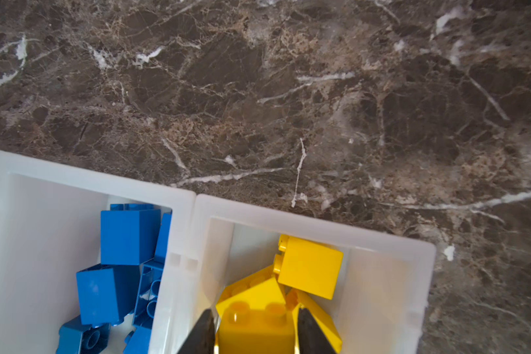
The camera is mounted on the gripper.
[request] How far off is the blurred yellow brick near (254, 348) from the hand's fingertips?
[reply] That's about 0.5 in.
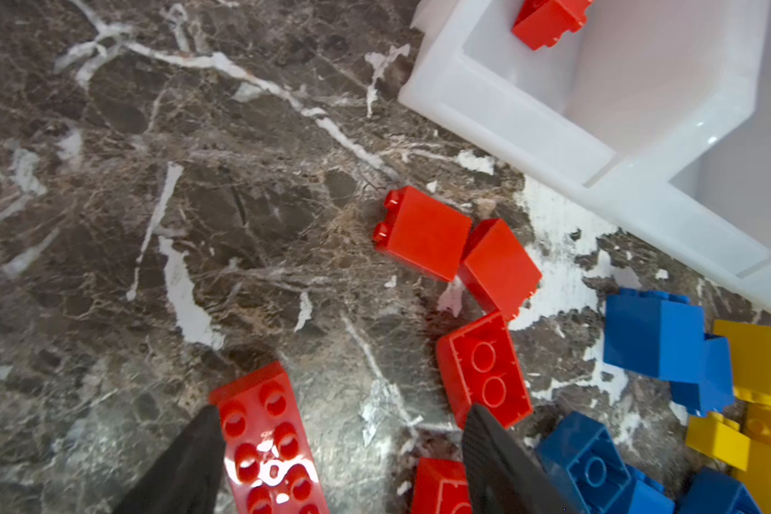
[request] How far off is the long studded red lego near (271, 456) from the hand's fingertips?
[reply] That's about 2.7 in.
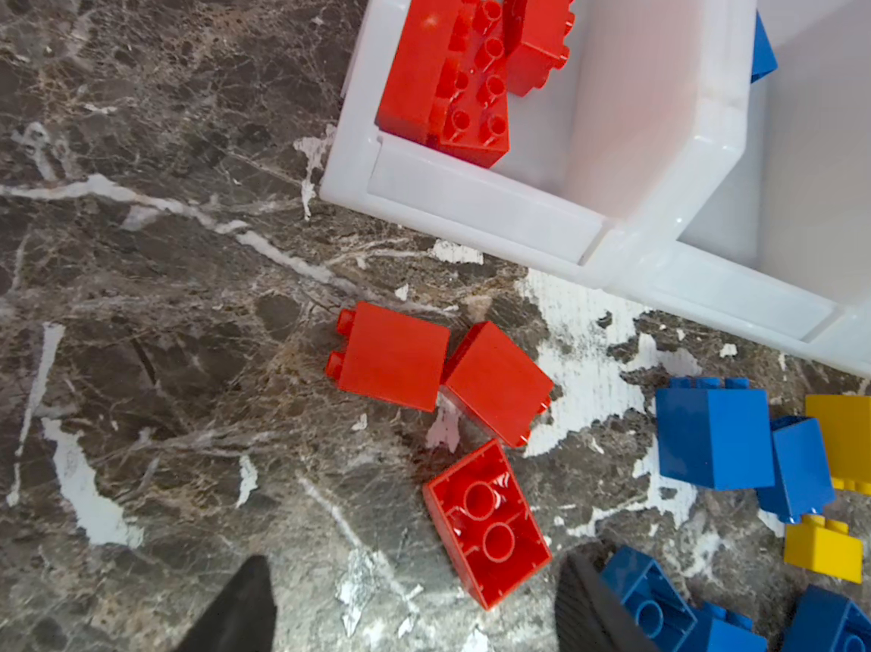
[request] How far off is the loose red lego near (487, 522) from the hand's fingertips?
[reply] That's about 4.3 in.
